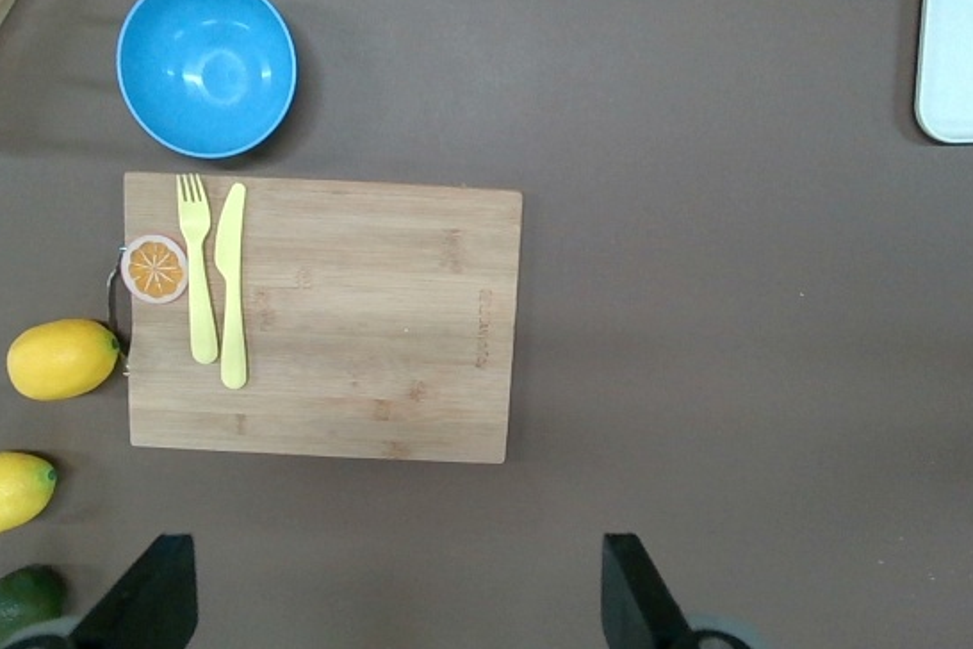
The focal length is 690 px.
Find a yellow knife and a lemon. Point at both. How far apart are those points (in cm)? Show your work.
Yellow knife: pixel (230, 230), depth ≈ 57.0 cm
Lemon: pixel (59, 359), depth ≈ 55.1 cm
Offset across the image ≈ 16.9 cm
Depth offset = 57.0 − 55.1 = 1.9 cm
Total distance = √(offset across the image² + depth offset²) = √(16.9² + 1.9²) = 17.0 cm
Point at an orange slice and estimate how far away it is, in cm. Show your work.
Pixel: (155, 270)
Edge pixels: (154, 236), (154, 302)
Apparent size = 302 − 236 = 66 px
True size ≈ 5.5 cm
Distance from the camera = focal length × true size ÷ apparent size = 690 × 5.5 ÷ 66 = 57.5 cm
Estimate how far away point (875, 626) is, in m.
0.65
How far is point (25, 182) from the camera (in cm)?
58.0
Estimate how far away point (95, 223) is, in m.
0.58
